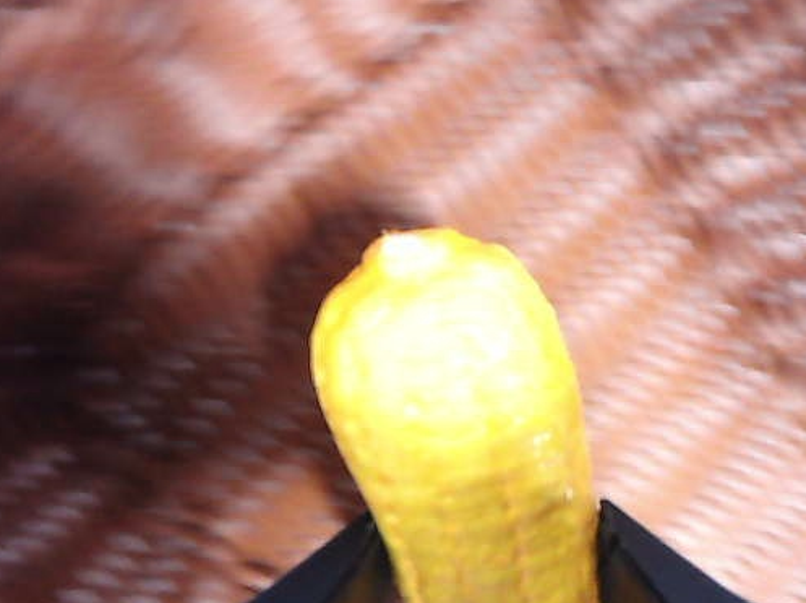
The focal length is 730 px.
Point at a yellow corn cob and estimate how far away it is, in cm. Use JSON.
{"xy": [459, 457], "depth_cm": 12.5}
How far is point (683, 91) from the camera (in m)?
0.163
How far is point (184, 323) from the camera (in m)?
0.155
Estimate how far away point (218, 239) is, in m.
0.156
